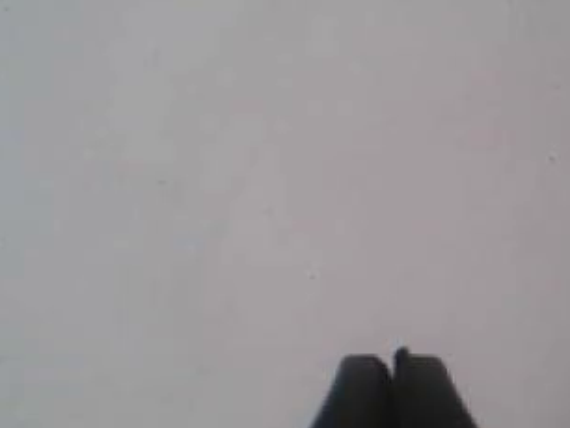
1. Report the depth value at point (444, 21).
Around 0.361 m.
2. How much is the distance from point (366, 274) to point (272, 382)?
That's roughly 0.045 m.
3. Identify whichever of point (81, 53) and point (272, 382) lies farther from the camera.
It's point (81, 53).
